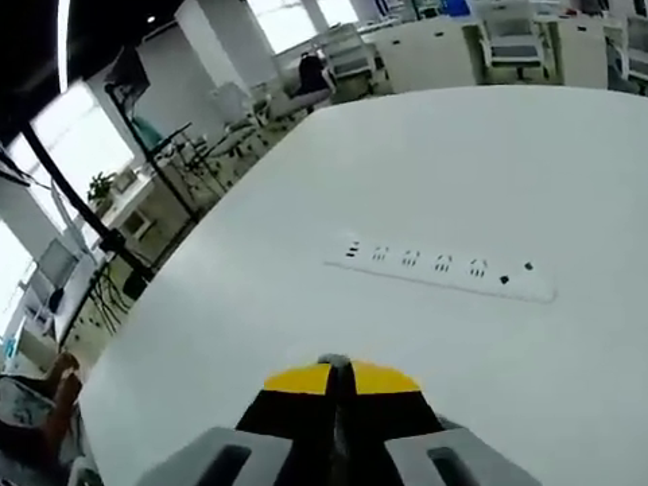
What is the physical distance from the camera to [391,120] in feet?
2.102

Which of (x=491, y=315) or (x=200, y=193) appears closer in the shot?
(x=491, y=315)

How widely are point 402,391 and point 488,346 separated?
0.634 feet

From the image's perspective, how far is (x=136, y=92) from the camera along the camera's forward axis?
1278 millimetres

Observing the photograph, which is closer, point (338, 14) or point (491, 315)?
point (491, 315)

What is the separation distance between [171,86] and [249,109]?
1990 millimetres

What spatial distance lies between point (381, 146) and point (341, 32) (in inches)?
89.78

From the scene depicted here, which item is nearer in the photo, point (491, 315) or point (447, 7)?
point (491, 315)

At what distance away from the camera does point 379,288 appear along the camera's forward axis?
12.99 inches

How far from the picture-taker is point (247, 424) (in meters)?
0.066

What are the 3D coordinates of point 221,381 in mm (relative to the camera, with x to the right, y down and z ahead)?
(-135, 183, 327)

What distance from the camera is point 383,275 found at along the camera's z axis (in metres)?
0.340

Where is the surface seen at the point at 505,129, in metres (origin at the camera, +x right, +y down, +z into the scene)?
(0.341, -0.213, 0.429)

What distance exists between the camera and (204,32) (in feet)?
10.156

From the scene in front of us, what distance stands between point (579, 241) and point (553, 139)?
0.794 ft

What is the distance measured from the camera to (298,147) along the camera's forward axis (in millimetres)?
766

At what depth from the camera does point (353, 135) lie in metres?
0.668

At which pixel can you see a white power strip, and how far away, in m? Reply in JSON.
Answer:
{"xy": [446, 267], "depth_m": 0.306}
